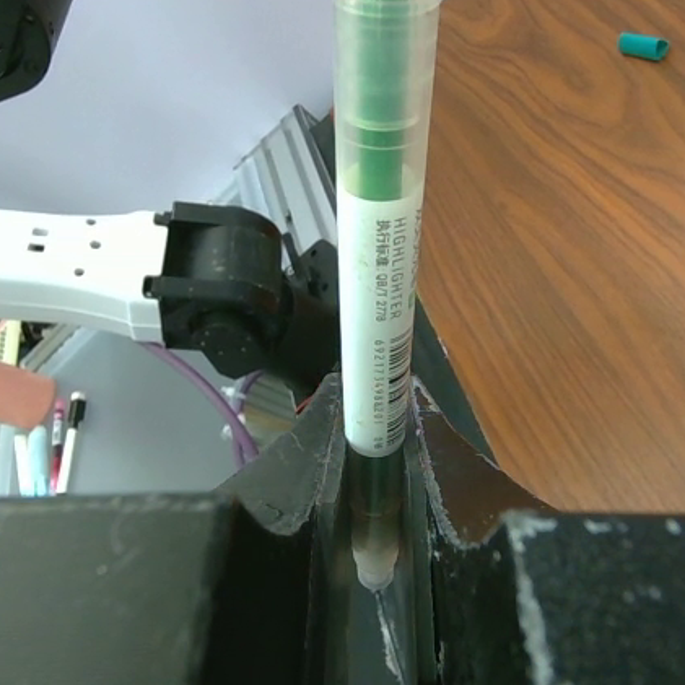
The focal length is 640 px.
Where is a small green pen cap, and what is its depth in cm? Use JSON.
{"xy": [646, 47], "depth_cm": 39.2}
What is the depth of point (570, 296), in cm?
36.8
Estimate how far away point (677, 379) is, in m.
0.312
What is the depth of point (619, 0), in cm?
43.4
